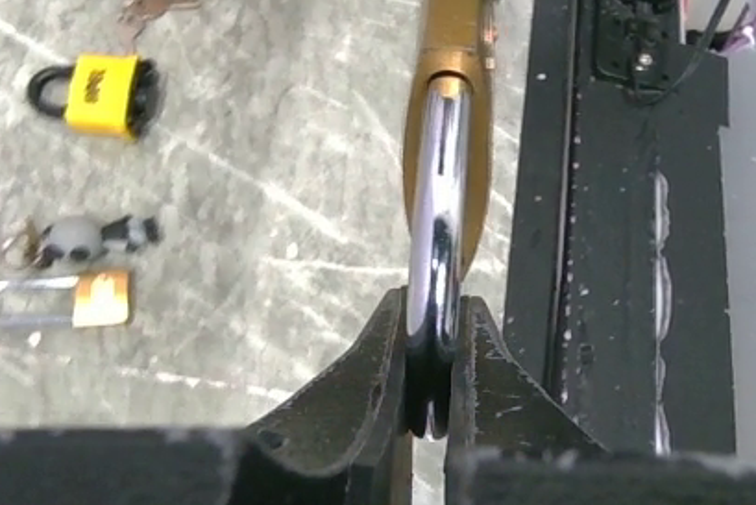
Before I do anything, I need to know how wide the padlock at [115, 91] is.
5 centimeters.
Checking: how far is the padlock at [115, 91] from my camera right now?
41 centimeters.
